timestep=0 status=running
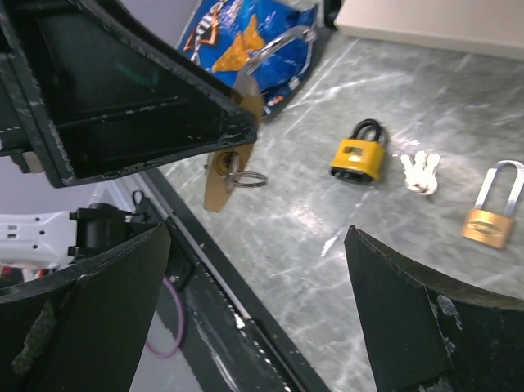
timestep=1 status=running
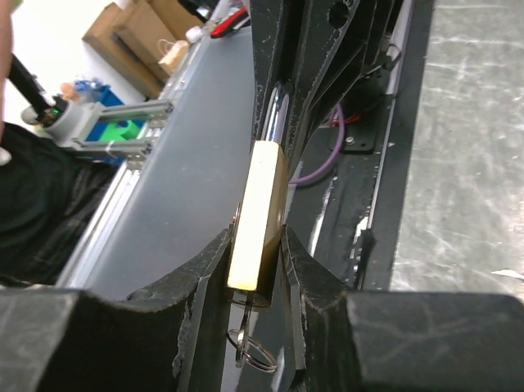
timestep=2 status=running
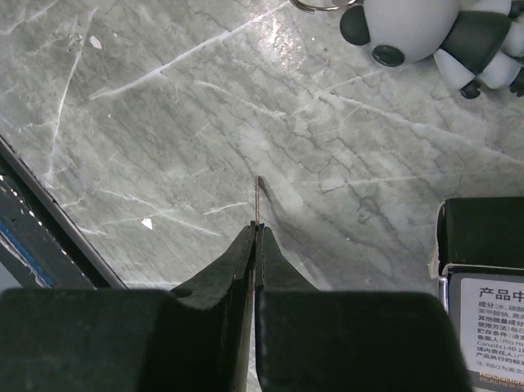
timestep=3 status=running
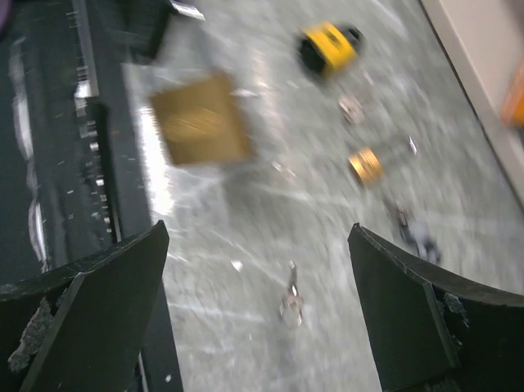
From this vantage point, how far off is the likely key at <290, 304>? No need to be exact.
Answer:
Roughly 31 cm.
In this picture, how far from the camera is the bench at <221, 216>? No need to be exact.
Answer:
Roughly 32 cm.
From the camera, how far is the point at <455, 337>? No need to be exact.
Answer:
Roughly 6 cm.
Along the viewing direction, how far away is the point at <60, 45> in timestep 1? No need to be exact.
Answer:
Roughly 197 cm.
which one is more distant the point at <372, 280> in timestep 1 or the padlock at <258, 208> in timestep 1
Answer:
The point at <372, 280> in timestep 1.
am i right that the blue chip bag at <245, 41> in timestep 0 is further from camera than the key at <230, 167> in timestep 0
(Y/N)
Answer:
Y.
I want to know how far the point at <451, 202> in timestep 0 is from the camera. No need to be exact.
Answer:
Roughly 29 cm.
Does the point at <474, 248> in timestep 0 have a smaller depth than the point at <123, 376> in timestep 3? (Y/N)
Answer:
N.
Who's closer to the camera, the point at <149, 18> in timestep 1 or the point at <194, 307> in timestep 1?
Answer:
The point at <194, 307> in timestep 1.
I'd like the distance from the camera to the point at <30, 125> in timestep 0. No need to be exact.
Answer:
Roughly 11 cm.
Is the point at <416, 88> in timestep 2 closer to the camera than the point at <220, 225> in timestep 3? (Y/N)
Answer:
Y.
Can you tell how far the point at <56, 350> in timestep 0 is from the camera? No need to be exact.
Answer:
Roughly 7 cm.
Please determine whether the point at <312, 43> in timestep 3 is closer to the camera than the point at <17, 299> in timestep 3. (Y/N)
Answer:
N.
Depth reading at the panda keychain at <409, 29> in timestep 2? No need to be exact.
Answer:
Roughly 9 cm.
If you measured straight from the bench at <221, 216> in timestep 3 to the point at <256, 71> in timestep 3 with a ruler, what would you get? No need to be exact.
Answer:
Roughly 16 cm.
